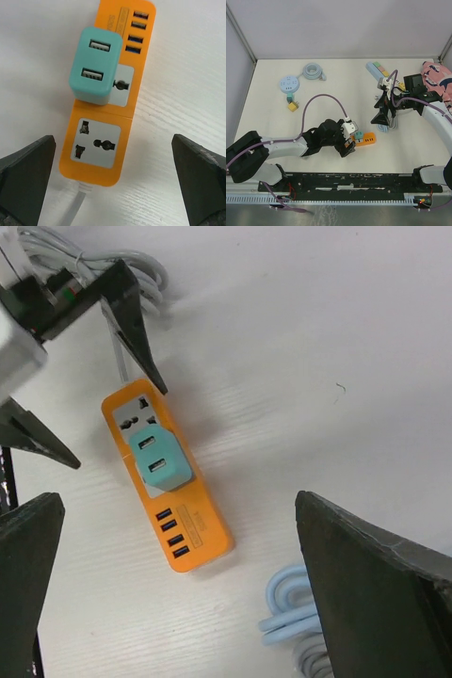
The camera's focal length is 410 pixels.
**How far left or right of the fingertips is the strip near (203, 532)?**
0.7 inches to the right.

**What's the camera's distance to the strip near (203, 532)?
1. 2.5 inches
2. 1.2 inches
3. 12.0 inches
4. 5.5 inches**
3

